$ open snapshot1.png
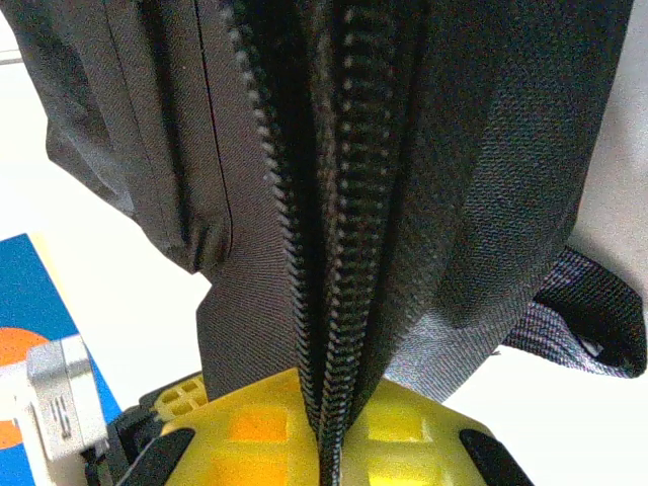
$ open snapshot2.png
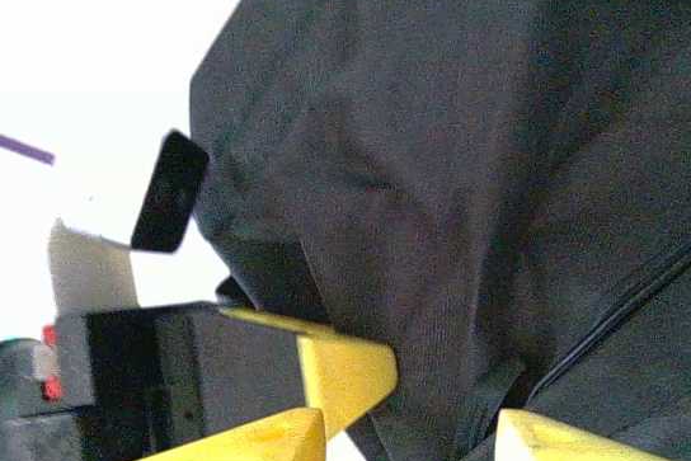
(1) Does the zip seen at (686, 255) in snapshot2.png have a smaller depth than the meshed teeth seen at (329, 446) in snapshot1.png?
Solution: no
